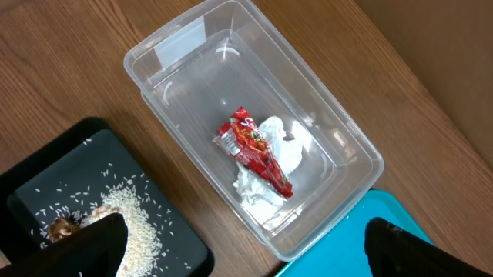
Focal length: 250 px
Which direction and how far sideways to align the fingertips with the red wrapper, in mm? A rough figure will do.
left by 9 mm
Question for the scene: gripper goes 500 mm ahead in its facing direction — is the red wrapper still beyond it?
no
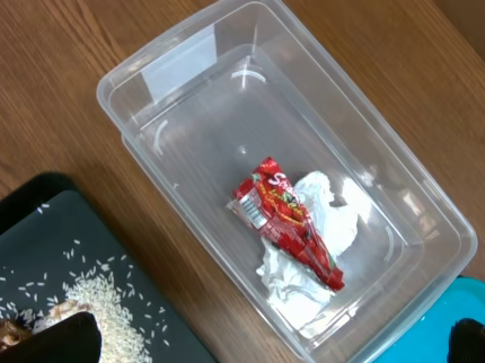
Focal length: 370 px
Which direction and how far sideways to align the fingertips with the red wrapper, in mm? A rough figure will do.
left by 7 mm
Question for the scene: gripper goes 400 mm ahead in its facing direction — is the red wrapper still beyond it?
no
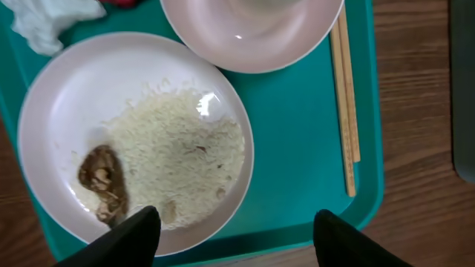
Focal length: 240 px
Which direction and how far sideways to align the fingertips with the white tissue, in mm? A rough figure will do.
left by 142 mm
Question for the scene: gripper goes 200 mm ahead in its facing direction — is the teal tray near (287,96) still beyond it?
no
